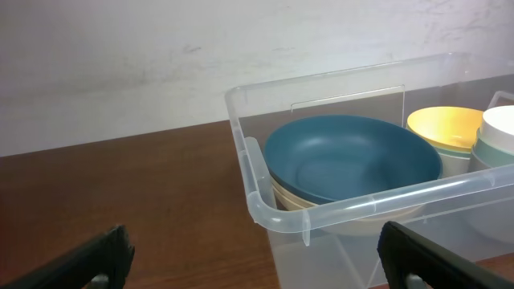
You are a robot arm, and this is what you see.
Input: How far does the arm still need to advance before the fingertips are even with the white bowl at (496,128)?
Output: 5.5 inches.
Input: hmm, the white bowl at (496,128)... left of my hand or right?
Output: Right.
